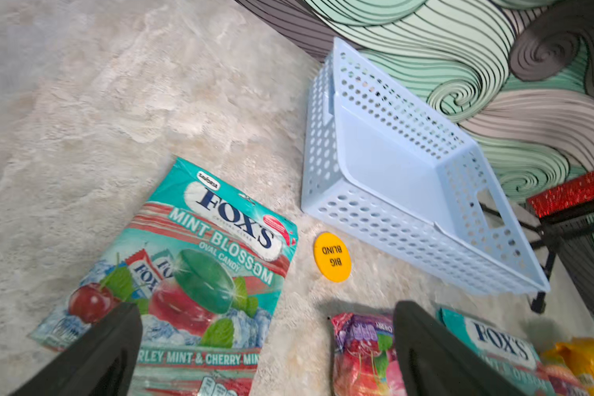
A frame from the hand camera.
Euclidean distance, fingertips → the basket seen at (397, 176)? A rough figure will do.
42 cm

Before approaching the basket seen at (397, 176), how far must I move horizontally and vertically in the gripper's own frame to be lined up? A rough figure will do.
right by 22 cm, down by 13 cm

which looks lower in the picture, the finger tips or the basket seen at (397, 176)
the finger tips

